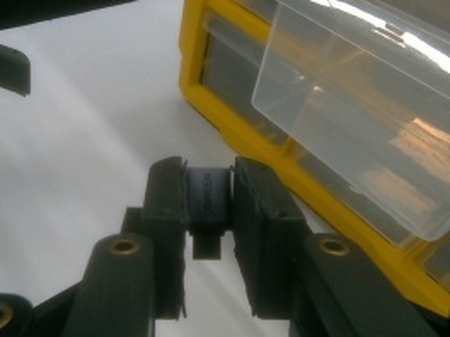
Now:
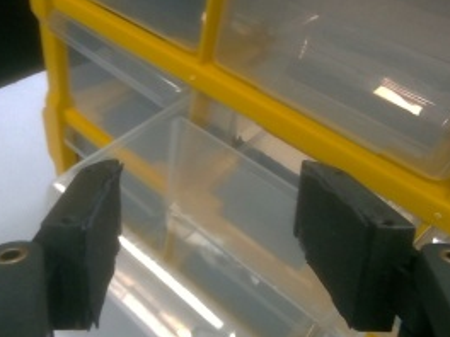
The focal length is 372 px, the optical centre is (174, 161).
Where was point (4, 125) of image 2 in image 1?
[122, 34]
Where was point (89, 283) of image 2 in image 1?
on the gripper
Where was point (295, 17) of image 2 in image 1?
out of view
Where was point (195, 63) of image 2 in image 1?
out of view
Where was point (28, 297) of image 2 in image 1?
on the gripper
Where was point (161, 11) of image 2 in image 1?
out of view
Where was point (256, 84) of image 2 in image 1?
out of view
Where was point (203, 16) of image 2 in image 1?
out of view
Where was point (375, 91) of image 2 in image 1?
out of view
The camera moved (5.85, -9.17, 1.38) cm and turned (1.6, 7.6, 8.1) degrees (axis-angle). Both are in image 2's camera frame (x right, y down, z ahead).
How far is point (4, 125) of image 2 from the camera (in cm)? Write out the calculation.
In image 1: (122, 34)
Lens distortion: small
Corrected for the turn = (122, 34) rotated by (-1.6, -7.6, -8.1) degrees = (54, 54)
Shift in y = 54 - 125 = -71 px
Pixels from centre = 54 - 161 = -107 px
Depth = (focal length * move down - pixels from centre * move ahead) / shift = (372 * (-9.17) - (-107) * 1.38) / (-71) = (-3411.24 - (-147.66)) / (-71) = -3263.58 / (-71) = 46.0 cm
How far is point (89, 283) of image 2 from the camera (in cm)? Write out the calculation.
In image 1: it moves with the camera, so can't triangulate
Estimated depth ~ 7.4 cm
